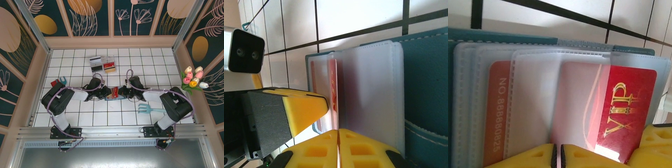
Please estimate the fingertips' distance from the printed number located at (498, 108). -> Roughly 4.3 centimetres
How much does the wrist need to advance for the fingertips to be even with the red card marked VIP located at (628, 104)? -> Roughly 1.8 centimetres
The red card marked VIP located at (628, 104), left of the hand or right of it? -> Right
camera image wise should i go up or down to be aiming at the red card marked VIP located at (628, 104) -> Up
